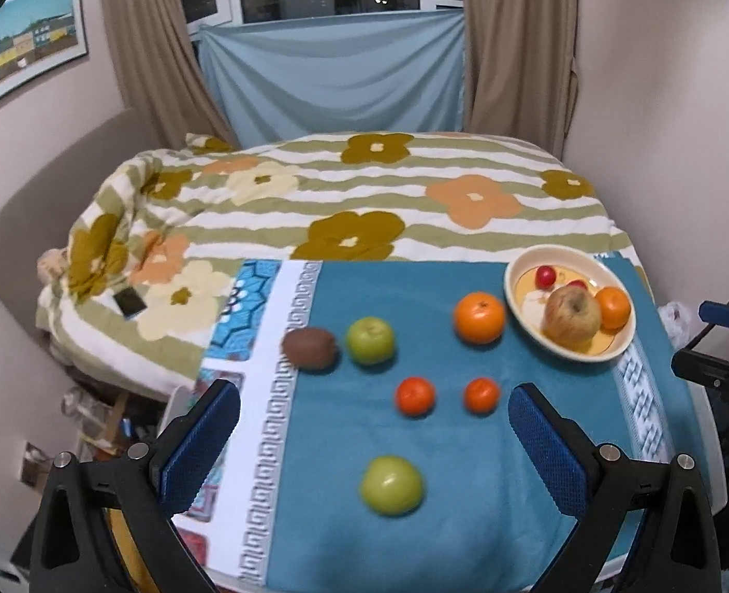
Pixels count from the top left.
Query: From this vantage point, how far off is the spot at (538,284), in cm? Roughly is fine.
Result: 39 centimetres.
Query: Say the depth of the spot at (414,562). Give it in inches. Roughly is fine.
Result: It's about 8 inches away.
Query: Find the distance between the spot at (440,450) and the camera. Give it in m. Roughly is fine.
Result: Roughly 0.28 metres.
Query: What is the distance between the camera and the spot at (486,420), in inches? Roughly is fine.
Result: Its depth is about 12 inches.
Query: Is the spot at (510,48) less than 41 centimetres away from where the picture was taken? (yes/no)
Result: No
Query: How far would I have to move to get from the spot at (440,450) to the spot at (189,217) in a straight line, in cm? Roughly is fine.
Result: 103 centimetres or so.
